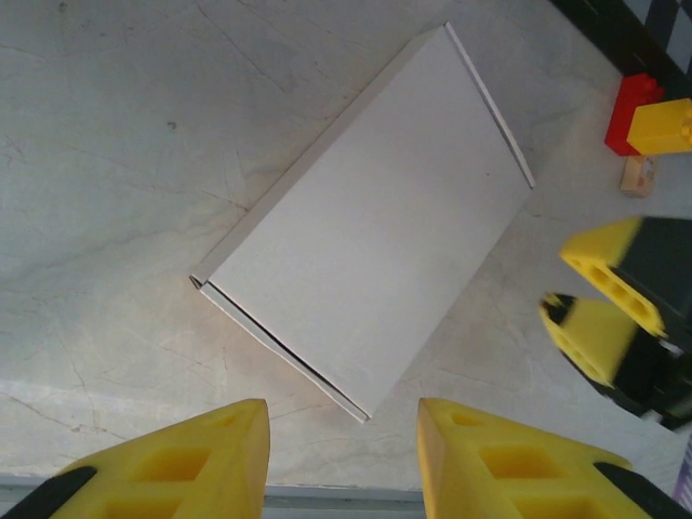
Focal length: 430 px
extra depth of the spot at (461, 329) over the spot at (169, 368): 4.1 inches
the spot at (83, 256) depth: 7.6 inches
distance camera to the spot at (567, 199): 14.5 inches
sensor-to-spot at (140, 222) distance: 8.0 inches
the spot at (366, 251) camera range: 9.0 inches
d(the spot at (567, 199), the spot at (169, 368)): 13.4 inches
